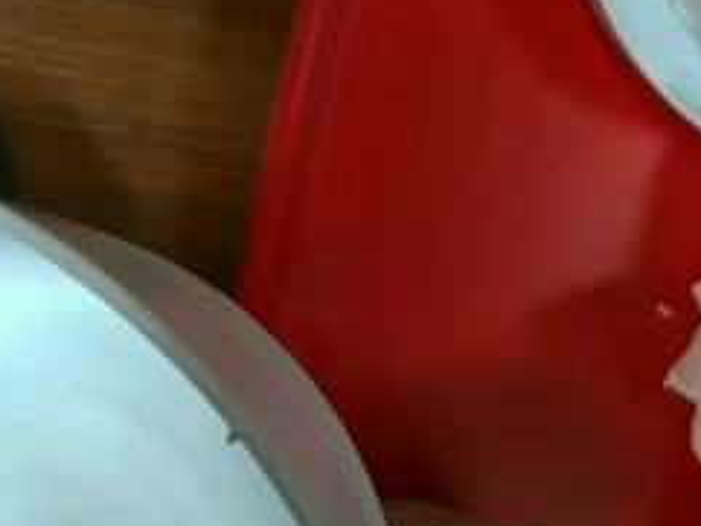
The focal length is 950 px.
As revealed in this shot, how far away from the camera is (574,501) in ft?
0.926

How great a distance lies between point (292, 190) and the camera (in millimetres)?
232

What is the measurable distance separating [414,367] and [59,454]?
0.134 m

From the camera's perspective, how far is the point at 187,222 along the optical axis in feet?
0.753

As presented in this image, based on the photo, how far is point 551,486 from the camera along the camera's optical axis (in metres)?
0.278

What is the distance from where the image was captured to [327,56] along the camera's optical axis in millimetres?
230

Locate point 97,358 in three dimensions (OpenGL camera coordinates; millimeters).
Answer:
(-34, -13, -130)

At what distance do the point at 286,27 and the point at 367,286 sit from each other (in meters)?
0.067

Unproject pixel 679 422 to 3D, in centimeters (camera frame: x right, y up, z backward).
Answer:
(10.4, -5.0, -28.9)

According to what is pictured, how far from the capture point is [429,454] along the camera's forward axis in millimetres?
261

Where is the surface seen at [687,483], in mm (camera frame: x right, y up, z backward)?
(109, -72, -295)

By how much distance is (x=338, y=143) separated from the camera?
0.236 m

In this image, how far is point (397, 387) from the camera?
254mm

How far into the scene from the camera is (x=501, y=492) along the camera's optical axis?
10.73 inches

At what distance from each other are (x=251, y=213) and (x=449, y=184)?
0.053 metres

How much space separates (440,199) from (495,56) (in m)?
0.039

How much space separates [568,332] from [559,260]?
0.87 inches
